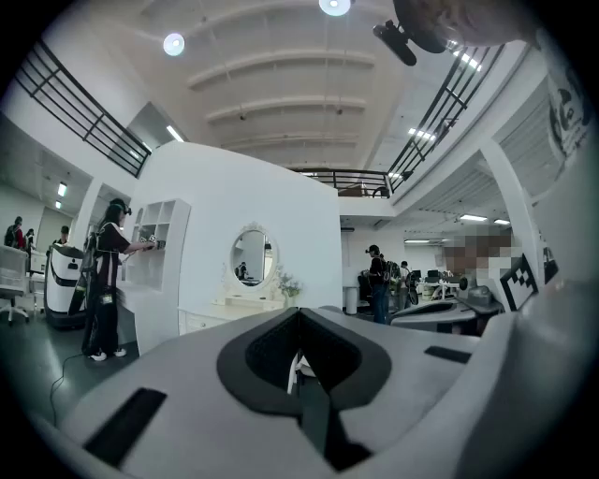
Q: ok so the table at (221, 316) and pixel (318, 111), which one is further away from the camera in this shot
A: Pixel (318, 111) sits farther back.
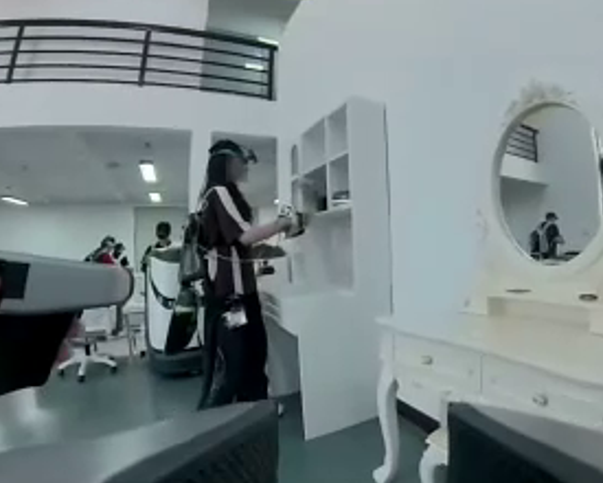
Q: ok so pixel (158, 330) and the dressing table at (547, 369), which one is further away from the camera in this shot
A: Pixel (158, 330) sits farther back.
